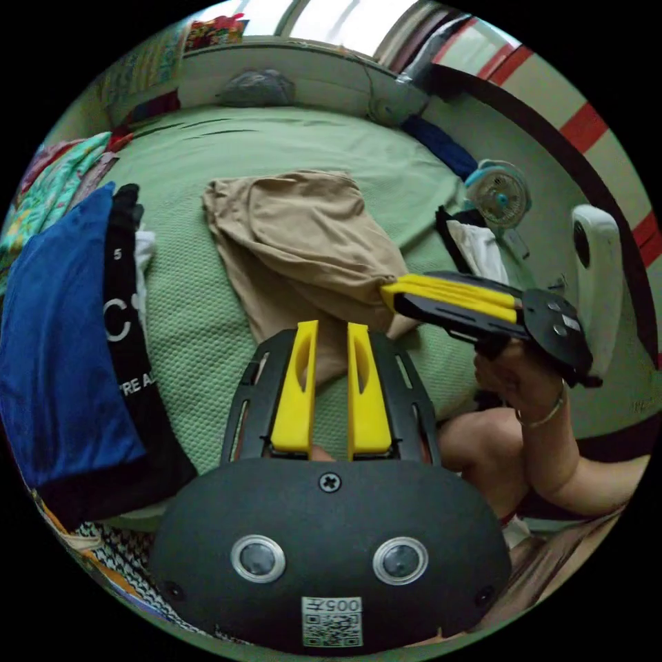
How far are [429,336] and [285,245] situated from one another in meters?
0.274

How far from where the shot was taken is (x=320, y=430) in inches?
8.83

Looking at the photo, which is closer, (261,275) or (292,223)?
(261,275)

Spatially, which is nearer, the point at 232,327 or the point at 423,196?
the point at 232,327

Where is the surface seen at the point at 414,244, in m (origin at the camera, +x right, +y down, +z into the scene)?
(0.166, -0.188, 0.357)

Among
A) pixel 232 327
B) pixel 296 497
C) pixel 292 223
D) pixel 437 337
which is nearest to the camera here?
pixel 296 497

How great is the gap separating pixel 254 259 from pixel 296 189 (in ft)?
0.557

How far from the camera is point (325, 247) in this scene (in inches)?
11.27

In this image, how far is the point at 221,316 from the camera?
0.689ft

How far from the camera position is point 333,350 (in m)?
0.245

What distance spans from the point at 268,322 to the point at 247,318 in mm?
27

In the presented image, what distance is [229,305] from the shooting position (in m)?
0.217

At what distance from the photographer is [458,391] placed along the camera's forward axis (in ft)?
1.010

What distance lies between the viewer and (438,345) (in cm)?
31.1

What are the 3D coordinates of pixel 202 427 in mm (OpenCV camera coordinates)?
(-154, 109, 179)

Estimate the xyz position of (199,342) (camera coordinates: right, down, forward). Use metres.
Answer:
(-0.159, 0.009, 0.196)

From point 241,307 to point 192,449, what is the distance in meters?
0.186

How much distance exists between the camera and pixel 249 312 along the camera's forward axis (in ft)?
0.729

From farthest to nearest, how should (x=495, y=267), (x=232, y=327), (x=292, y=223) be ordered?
1. (x=495, y=267)
2. (x=292, y=223)
3. (x=232, y=327)

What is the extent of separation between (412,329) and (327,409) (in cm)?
18.4

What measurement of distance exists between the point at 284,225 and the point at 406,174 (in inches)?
21.87

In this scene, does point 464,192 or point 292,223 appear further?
point 464,192

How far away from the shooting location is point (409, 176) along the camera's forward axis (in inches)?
19.83
